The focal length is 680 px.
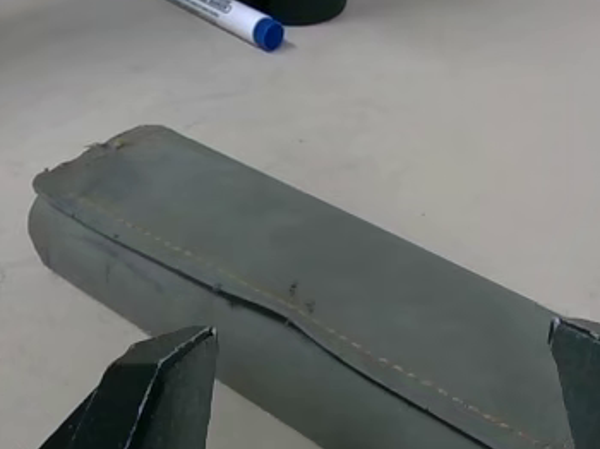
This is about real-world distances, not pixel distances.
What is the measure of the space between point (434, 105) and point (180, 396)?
206 mm

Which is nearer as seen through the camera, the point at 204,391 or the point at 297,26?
the point at 204,391

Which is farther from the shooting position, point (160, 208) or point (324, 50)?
point (324, 50)

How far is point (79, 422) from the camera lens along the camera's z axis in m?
0.071

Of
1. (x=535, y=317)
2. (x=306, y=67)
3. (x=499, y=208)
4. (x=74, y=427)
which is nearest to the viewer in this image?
(x=74, y=427)

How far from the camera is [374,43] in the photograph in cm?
30.1

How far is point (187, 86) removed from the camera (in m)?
0.271

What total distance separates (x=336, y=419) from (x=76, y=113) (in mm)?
167

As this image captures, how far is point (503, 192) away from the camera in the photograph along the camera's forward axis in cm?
22.6

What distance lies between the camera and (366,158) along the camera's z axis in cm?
24.0

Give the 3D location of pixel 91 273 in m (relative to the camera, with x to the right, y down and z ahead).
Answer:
(-0.054, 0.013, 0.177)

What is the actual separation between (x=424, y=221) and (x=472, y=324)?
7.1 centimetres

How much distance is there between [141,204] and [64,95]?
114mm

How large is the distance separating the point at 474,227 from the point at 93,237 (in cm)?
11.5

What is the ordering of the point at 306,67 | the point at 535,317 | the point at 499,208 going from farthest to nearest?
1. the point at 306,67
2. the point at 499,208
3. the point at 535,317

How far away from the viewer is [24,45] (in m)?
0.292

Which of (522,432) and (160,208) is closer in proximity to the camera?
(522,432)

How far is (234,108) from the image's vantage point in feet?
0.855

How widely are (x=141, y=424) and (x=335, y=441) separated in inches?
3.33

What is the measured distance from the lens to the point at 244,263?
0.158 meters

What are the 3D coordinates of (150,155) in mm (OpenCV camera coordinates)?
(-42, -19, 191)

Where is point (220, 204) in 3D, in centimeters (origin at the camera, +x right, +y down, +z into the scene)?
(-2.1, -0.5, 17.6)

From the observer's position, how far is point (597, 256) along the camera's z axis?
0.204 m
